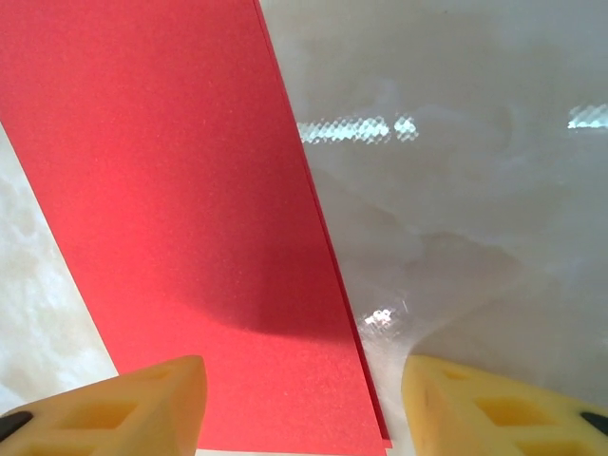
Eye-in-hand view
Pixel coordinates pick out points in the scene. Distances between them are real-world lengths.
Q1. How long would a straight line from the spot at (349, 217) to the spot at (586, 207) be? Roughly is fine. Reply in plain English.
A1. They're about 4 cm apart.

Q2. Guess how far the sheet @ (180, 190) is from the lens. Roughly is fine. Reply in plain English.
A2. 10 cm or so.

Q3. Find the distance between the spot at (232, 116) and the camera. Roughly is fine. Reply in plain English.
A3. It's roughly 9 cm from the lens.

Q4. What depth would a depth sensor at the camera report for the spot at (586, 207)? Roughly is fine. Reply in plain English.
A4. It's about 7 cm away.

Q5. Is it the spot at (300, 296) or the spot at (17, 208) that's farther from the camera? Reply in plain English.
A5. The spot at (17, 208) lies farther out.

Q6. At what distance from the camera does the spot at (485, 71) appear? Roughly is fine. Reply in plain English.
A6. Somewhere near 7 cm.

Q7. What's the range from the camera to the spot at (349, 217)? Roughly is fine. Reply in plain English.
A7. Its depth is about 8 cm.

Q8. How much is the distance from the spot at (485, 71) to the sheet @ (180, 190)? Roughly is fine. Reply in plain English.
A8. About 7 cm.

